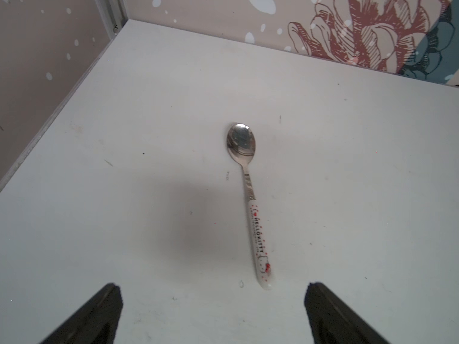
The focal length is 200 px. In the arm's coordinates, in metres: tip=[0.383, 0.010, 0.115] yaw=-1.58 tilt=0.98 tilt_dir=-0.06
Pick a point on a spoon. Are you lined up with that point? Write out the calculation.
Spoon: at (252, 203)
Where the gripper would land if it went straight down: (207, 293)
Error right in the picture ≈ 0.046 m
Error up in the picture ≈ 0.080 m
Picture right, in the arm's axes = (cos(yaw), sin(yaw)) = (cos(-1.58), sin(-1.58)) = (-0.009, -1.000)
Picture up, in the arm's axes = (-sin(yaw), cos(yaw)) = (1.000, -0.009)
Move = error right × picture right + error up × picture up = 0.046 × (-0.009, -1.000) + 0.080 × (1.000, -0.009) = (0.080, -0.047) m
Target = tip + move = (0.383, 0.010) + (0.080, -0.047) = (0.463, -0.037) m
Length of the move = √(0.080² + (-0.047)²) = 0.093 m
Lined up (within 0.02 m)? 0.093 ≥ 0.02, so no
